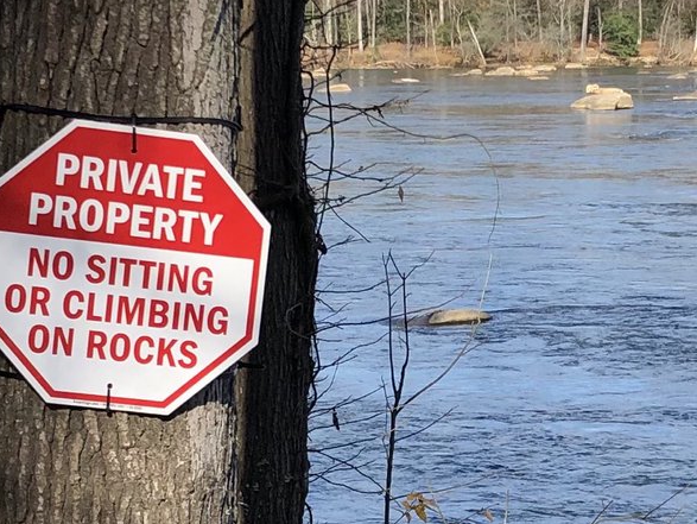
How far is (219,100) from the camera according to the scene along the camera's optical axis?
2.54 meters

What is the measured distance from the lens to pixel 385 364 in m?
13.6

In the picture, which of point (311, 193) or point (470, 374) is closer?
point (311, 193)

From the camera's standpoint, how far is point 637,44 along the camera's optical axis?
250 feet

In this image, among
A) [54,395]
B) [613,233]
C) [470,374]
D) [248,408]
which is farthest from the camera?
[613,233]

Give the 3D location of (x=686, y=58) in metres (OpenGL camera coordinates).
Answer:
(16.34, 9.79, -77.23)

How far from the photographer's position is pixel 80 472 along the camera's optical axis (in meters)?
2.44

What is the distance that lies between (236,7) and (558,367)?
10997 millimetres

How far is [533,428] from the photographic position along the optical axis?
11.5 meters

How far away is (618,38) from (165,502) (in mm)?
76054

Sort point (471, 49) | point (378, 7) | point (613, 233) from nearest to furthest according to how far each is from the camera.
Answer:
point (378, 7), point (613, 233), point (471, 49)

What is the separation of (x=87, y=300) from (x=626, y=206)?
2164 centimetres

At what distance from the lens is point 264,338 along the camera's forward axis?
3902 mm

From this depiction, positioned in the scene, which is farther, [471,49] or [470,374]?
[471,49]

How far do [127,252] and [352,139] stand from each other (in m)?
30.6

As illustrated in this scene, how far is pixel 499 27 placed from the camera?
251ft

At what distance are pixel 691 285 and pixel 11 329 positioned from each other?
50.6 feet

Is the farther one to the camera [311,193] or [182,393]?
[311,193]

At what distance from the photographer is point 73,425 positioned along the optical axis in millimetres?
2447

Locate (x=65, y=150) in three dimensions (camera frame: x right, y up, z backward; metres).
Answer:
(-0.43, 0.17, -2.43)

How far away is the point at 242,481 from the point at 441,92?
48.1m

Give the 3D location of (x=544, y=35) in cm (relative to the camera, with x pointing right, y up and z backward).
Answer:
(959, 1110, -7823)

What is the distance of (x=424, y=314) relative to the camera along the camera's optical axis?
1536 centimetres
